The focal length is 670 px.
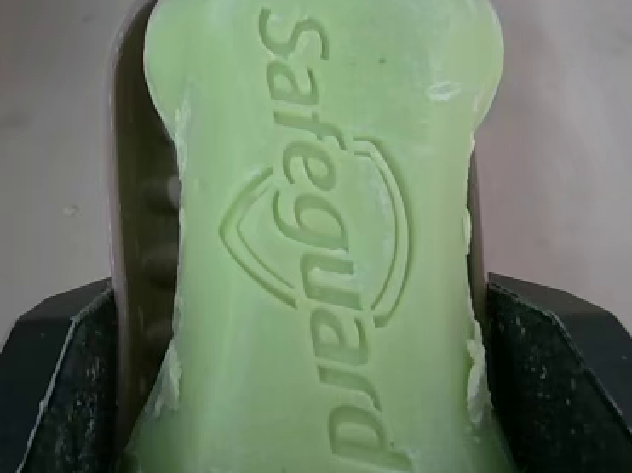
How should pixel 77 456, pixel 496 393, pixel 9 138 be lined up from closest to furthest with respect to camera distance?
pixel 77 456
pixel 496 393
pixel 9 138

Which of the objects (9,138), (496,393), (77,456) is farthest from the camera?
(9,138)

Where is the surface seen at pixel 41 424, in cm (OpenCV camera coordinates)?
(-2.6, 1.8, 6.0)

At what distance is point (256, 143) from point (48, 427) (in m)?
0.039

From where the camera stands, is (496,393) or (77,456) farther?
(496,393)

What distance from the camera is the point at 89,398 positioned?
73 millimetres

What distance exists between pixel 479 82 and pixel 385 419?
4.4 centimetres

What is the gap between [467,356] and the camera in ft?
0.254

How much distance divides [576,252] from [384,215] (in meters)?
0.062

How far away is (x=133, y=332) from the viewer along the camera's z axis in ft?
0.270

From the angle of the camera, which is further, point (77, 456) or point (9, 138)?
point (9, 138)

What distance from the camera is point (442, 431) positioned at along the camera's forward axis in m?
0.073

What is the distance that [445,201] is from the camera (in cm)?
8.2

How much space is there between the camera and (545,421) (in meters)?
0.078

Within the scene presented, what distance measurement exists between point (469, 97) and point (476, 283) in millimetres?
24

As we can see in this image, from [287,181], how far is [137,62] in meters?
0.031

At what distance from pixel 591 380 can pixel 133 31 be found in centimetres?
7.2

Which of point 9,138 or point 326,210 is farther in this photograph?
point 9,138

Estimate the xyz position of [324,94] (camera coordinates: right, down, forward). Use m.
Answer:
(0.001, -0.017, 0.081)

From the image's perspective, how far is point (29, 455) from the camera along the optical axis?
0.057 meters

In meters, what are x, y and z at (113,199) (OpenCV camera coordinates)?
(-0.027, -0.005, 0.086)

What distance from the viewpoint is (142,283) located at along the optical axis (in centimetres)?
8.4

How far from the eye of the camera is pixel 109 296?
0.083 metres
